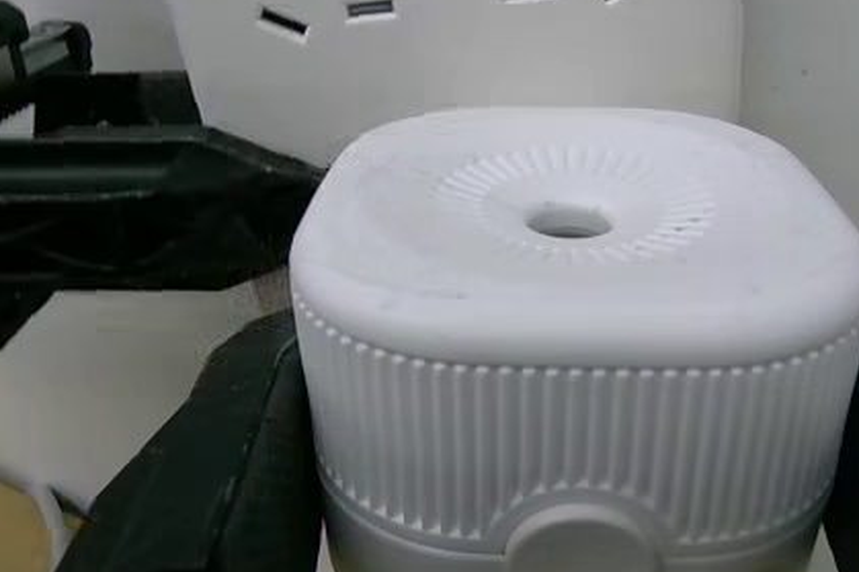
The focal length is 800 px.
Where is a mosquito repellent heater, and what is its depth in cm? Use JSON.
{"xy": [573, 357], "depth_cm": 6.4}
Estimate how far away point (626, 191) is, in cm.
9.1
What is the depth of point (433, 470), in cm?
6.8
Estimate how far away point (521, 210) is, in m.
0.088
